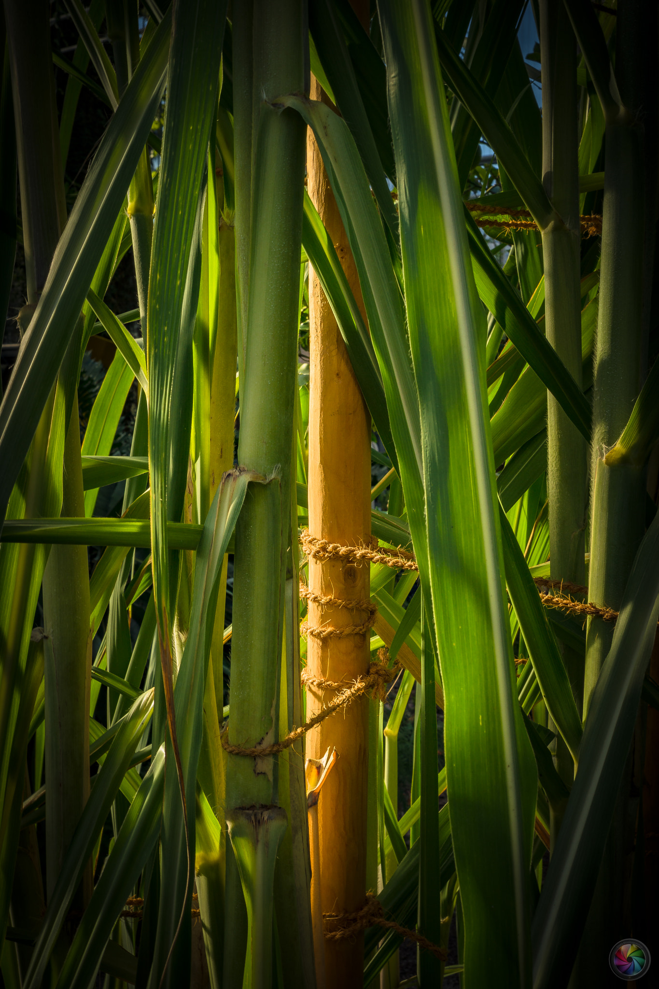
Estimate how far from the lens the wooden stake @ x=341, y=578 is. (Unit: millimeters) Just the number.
577
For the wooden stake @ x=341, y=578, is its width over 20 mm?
Yes.
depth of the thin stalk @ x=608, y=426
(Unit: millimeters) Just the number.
477
